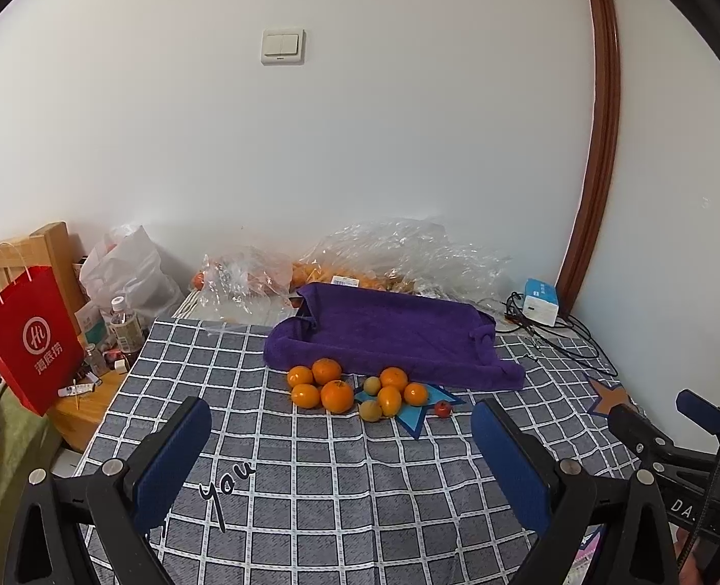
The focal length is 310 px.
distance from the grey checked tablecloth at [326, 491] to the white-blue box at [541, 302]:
61.5 centimetres
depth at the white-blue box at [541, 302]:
64.4 centimetres
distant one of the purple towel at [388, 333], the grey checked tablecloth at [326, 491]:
the purple towel
